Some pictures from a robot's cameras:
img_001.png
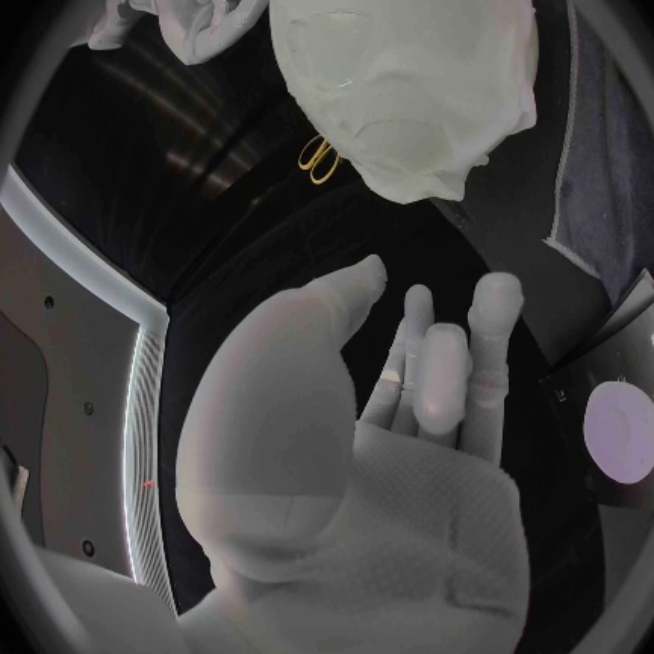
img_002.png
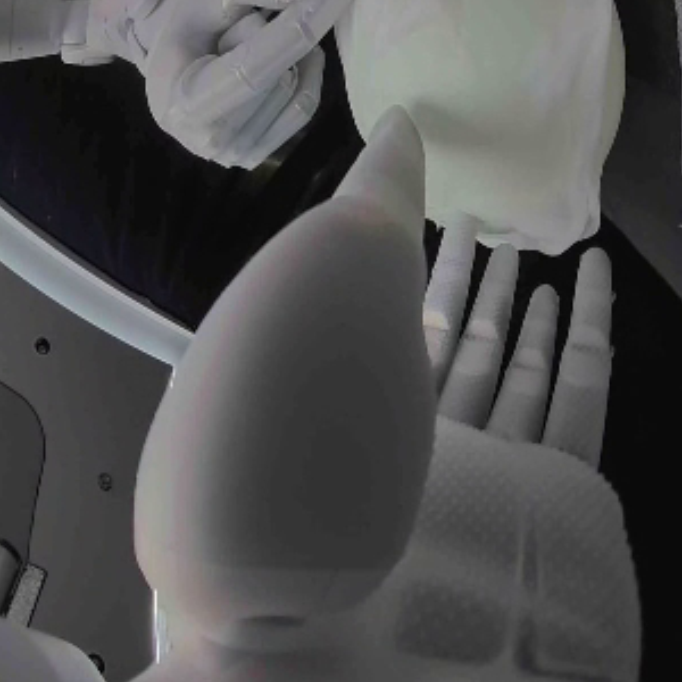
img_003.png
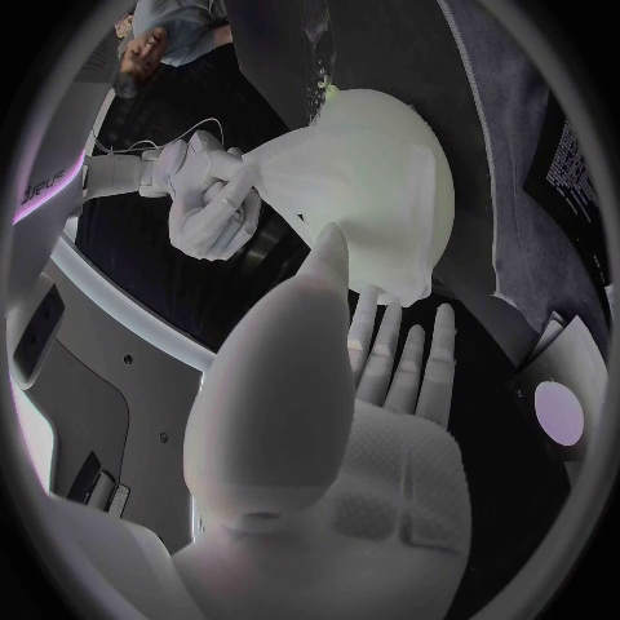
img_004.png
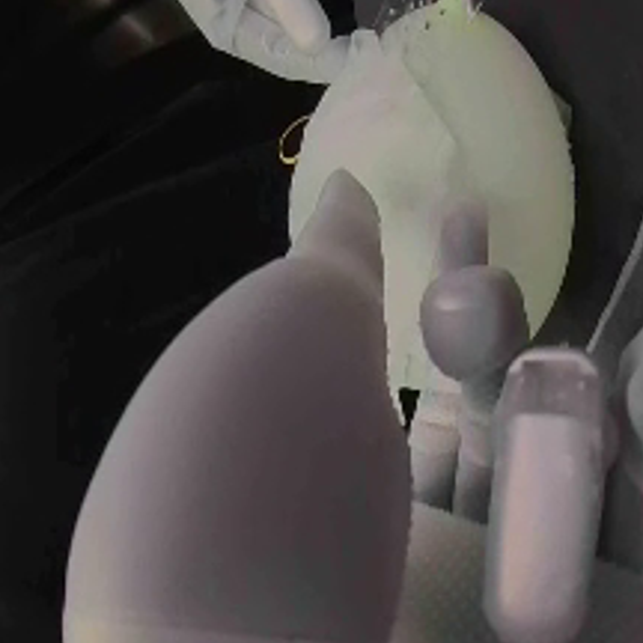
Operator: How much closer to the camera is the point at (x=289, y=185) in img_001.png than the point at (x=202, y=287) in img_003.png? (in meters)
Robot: 0.174 metres.
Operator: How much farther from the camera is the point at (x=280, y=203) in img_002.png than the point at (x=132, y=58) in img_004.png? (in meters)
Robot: 0.200 metres.
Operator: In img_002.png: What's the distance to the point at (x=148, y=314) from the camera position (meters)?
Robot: 1.296 metres.
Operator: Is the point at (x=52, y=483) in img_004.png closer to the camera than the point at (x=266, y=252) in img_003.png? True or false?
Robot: True.
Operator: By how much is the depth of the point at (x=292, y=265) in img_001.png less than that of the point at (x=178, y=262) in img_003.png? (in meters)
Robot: 0.139 metres.
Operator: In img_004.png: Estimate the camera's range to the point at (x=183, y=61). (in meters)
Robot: 1.090 metres.
